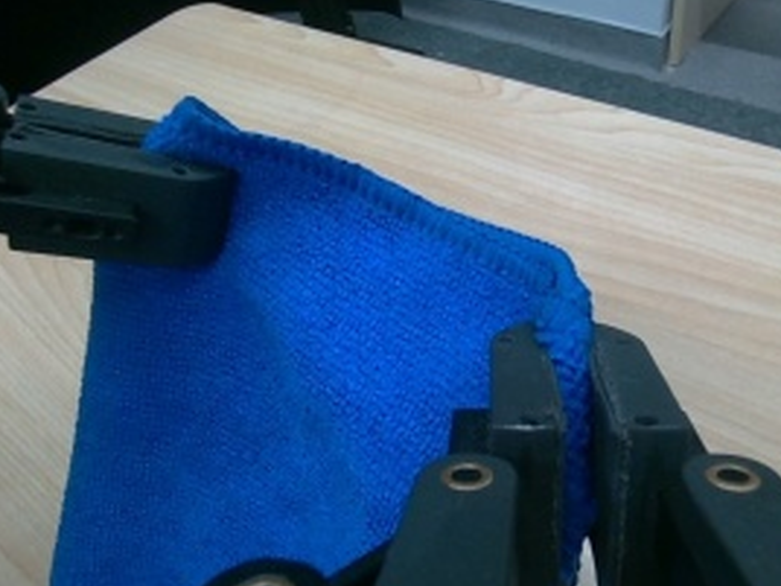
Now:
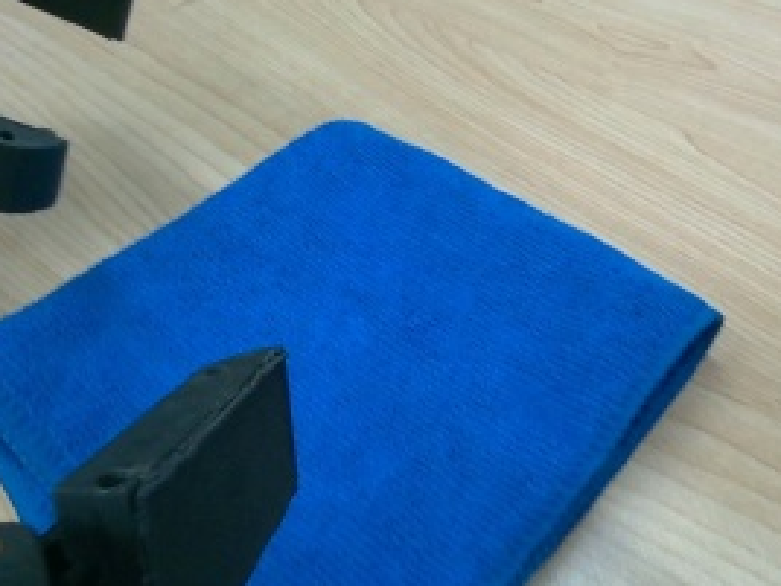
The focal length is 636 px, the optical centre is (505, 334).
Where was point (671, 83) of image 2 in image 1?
hidden
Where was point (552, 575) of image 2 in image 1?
out of view
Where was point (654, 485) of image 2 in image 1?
out of view
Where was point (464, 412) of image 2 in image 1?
out of view
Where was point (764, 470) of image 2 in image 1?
out of view
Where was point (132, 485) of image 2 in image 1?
on the gripper
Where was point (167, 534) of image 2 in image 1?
on the gripper
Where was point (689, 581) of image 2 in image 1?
out of view
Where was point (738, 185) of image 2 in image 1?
out of view
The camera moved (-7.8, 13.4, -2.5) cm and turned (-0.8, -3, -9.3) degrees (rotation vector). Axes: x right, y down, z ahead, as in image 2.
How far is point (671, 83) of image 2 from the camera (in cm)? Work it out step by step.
In image 1: hidden, so can't triangulate
Depth ≈ 27.0 cm
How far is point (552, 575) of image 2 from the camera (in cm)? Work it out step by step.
In image 1: out of view, so can't triangulate
Depth ≈ 14.8 cm
